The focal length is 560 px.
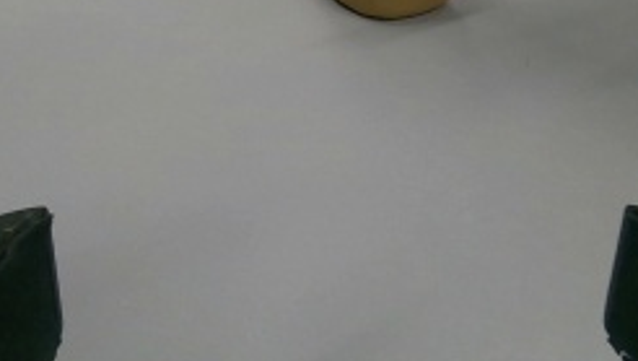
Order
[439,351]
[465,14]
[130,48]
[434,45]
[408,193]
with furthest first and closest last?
[465,14], [434,45], [130,48], [408,193], [439,351]

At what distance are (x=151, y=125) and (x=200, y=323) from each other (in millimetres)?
97

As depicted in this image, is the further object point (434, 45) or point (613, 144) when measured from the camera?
point (434, 45)

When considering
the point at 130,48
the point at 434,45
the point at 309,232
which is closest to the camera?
the point at 309,232

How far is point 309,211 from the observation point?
0.677 ft

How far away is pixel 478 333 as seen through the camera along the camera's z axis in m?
0.179

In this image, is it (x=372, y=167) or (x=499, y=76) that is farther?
(x=499, y=76)

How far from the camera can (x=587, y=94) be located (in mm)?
303

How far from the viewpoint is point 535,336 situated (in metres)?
0.182

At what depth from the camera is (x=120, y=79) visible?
0.249 metres

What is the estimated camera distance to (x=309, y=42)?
29.9 centimetres

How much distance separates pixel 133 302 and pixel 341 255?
70 millimetres

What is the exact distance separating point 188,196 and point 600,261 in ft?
0.499

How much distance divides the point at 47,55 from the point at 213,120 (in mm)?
89

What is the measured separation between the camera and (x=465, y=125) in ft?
0.866

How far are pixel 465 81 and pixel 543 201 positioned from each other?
87 mm

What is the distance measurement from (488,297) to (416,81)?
131 millimetres

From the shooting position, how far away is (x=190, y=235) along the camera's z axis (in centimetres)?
18.8

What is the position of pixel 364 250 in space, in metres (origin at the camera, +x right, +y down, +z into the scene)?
(0.015, 0.024, 0.197)

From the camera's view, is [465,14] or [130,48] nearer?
[130,48]

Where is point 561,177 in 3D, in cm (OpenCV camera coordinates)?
(10.2, -0.1, 24.6)

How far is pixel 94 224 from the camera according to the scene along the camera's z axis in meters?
0.184

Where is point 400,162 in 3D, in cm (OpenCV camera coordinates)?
(3.3, -0.7, 23.7)
